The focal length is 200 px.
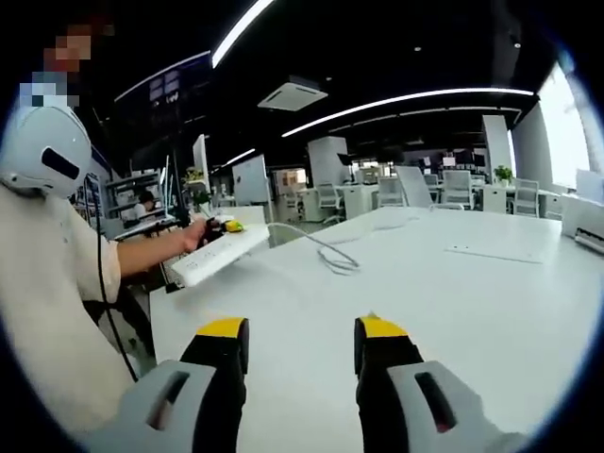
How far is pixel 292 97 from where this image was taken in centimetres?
284.7

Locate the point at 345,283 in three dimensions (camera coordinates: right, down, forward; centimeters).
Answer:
(8.1, 9.9, 34.8)

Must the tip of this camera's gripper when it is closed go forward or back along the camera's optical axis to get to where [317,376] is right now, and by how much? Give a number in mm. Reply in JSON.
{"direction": "forward", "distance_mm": 34}

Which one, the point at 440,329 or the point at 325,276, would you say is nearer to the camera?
the point at 440,329

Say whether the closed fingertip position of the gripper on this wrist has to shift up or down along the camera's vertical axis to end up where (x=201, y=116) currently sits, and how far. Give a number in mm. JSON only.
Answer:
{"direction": "up", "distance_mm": 509}

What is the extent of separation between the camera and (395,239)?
21.32 inches

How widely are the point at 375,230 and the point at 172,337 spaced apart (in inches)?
25.23

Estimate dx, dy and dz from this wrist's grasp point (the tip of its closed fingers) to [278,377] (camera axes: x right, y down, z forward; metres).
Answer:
(-0.035, 0.098, 0.037)

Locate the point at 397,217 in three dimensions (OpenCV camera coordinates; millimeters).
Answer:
(423, -52, 801)

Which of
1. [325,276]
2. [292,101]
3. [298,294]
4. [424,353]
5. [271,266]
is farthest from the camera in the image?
[292,101]

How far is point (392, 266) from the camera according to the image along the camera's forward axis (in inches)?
14.92

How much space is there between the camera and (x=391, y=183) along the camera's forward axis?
3255mm

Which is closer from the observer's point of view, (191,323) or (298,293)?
(191,323)

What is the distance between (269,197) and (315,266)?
6.622 feet

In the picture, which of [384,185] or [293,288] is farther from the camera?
[384,185]

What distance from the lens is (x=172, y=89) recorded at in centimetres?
55.7

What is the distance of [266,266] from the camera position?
468 millimetres

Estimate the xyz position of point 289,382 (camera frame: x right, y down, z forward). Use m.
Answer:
(-0.012, 0.154, 0.156)

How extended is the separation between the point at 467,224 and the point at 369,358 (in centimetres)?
78.5

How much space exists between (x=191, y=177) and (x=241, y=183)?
3.093 ft

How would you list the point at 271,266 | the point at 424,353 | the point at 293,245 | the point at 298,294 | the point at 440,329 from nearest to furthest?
the point at 424,353 → the point at 440,329 → the point at 298,294 → the point at 271,266 → the point at 293,245

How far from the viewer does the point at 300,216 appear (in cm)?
514.8

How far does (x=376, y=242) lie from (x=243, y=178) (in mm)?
2545

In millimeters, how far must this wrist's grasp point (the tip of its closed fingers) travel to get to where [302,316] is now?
159

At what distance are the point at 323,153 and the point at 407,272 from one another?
19.269ft

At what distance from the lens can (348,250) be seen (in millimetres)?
509

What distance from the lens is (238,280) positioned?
1.334 ft
